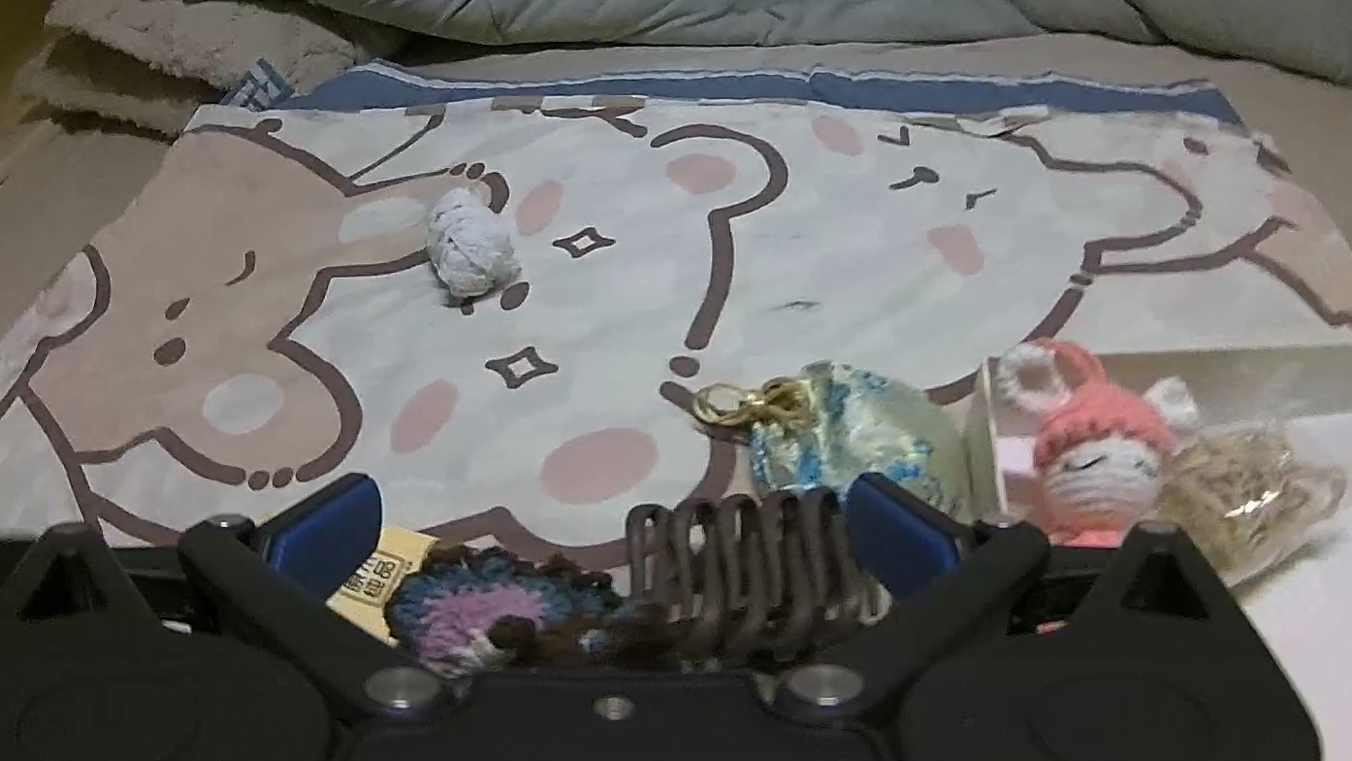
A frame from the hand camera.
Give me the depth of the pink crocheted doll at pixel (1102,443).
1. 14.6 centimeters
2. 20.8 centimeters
2
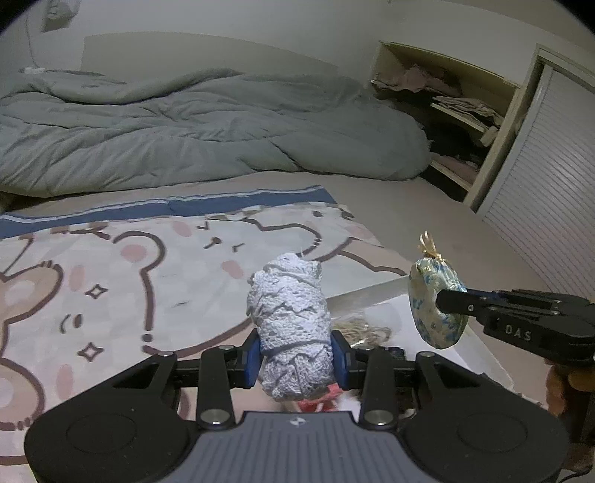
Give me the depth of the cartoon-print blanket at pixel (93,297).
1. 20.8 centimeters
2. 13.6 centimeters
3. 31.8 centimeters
3
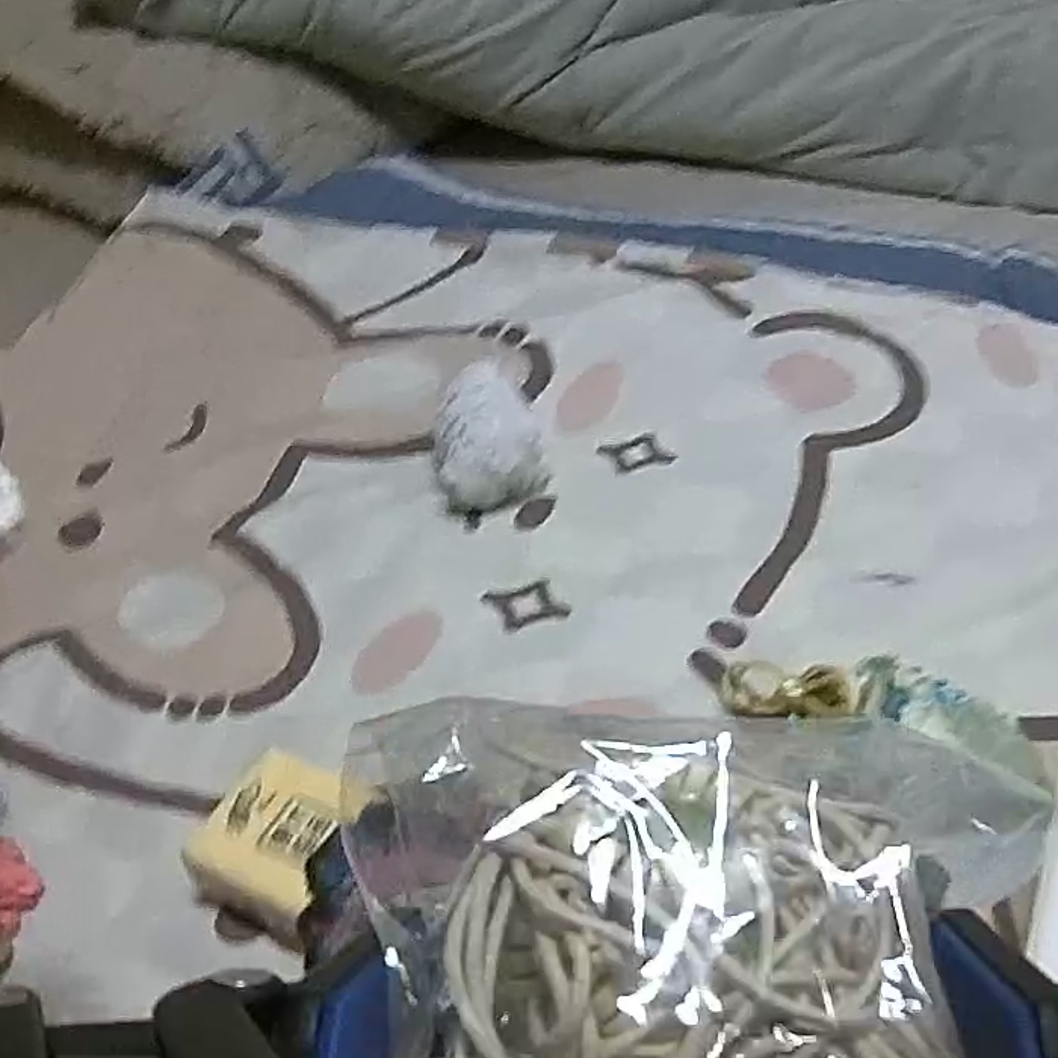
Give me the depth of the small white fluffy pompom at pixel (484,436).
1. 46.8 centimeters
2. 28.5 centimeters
1
